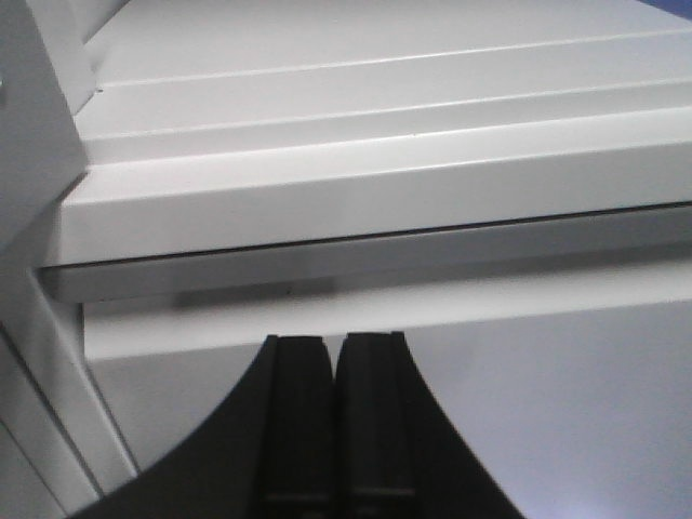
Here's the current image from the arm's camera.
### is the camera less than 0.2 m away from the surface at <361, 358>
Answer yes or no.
Yes.

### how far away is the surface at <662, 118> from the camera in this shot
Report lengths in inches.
From the viewpoint of this photo, the surface at <662, 118> is 7.3 in away.

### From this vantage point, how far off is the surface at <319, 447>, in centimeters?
The distance from the camera to the surface at <319, 447> is 8.0 cm.

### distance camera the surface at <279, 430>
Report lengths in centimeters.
The distance from the camera to the surface at <279, 430> is 8.3 cm.

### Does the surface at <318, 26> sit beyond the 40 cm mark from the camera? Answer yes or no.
No.

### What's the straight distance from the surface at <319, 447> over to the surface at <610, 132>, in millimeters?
The actual distance between the surface at <319, 447> and the surface at <610, 132> is close to 152 mm.

